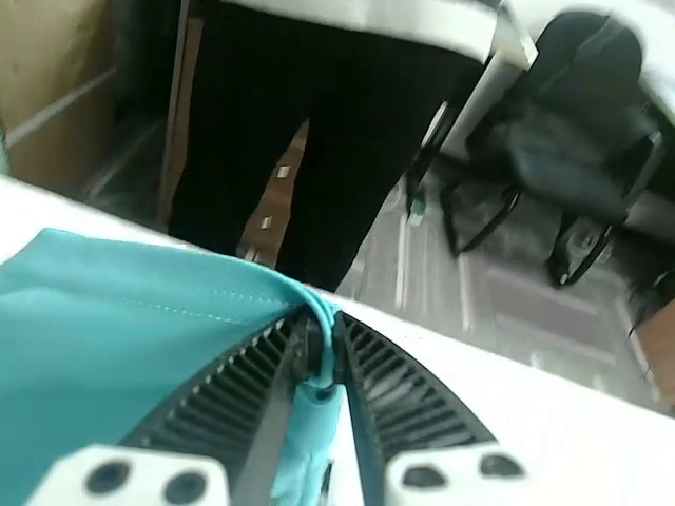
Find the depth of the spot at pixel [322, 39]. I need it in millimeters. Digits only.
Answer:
613
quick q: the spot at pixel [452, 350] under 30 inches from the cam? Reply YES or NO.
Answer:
YES.
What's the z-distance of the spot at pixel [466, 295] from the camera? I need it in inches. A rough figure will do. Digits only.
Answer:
62
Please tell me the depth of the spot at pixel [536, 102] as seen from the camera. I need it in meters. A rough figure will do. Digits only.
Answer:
1.75
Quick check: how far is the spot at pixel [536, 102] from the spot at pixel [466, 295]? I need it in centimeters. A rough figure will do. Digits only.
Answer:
78
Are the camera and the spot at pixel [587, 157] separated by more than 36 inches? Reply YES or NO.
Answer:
YES.
